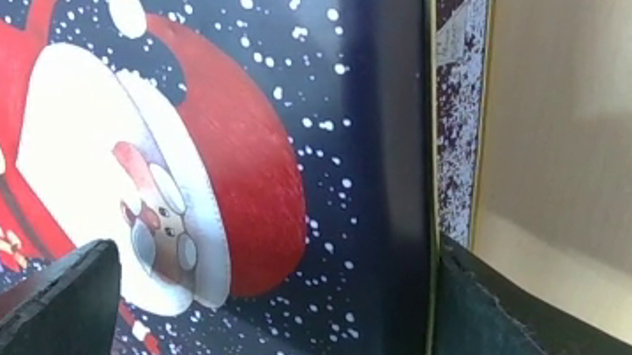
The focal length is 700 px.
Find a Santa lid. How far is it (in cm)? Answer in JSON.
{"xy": [226, 122], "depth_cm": 11.7}
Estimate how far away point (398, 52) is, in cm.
10.0
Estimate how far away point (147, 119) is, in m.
0.131
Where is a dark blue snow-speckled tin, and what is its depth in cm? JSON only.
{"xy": [140, 16], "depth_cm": 11.8}
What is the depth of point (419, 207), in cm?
11.4
